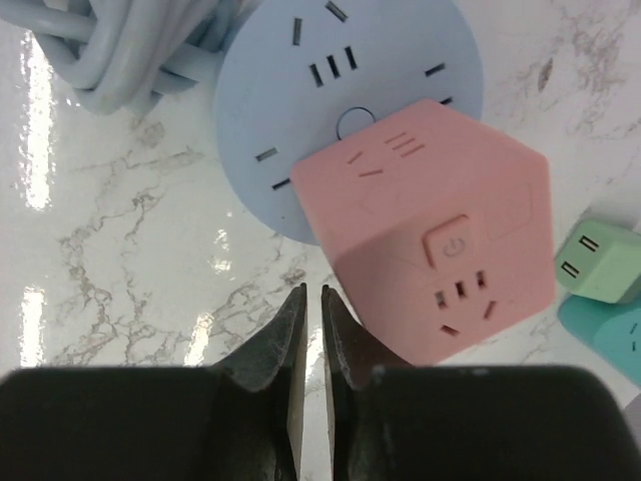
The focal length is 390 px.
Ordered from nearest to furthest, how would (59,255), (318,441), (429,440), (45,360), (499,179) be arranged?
(429,440)
(499,179)
(59,255)
(45,360)
(318,441)

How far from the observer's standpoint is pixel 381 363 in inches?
3.15

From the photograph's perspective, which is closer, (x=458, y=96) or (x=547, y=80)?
(x=458, y=96)

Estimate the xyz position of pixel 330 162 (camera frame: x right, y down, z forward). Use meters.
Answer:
(0.004, -0.026, 0.130)

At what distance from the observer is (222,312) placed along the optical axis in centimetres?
20.7

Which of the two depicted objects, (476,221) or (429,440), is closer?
(429,440)

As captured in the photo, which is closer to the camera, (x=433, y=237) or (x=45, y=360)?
(x=433, y=237)

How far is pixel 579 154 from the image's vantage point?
0.203 m

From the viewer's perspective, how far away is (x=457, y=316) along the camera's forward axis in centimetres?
11.2

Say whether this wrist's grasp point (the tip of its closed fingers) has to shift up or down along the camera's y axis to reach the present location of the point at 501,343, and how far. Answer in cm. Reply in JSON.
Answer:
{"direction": "down", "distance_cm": 5.0}

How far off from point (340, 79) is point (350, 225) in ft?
0.185

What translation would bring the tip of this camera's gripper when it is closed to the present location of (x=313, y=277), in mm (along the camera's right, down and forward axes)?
(-1, -2, 59)

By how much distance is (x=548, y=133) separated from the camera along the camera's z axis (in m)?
0.193

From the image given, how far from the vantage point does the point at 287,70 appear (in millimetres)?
124

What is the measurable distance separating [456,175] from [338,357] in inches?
2.09

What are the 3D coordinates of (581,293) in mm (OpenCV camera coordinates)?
(151, 30, 223)

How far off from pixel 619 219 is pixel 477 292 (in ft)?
0.615

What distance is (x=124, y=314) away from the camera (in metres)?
0.195

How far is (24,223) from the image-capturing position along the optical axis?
0.162 metres

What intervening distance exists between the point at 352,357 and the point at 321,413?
20.9 centimetres

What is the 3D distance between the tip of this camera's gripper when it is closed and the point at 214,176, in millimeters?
68

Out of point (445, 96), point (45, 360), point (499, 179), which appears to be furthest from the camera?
point (45, 360)

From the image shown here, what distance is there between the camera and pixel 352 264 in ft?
0.319

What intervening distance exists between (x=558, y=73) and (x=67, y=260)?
0.238m

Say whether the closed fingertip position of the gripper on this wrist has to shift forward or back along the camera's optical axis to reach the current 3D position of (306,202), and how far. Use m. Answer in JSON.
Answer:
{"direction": "back", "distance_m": 0.030}

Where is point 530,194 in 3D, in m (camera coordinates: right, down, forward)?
(0.052, -0.011, 0.096)
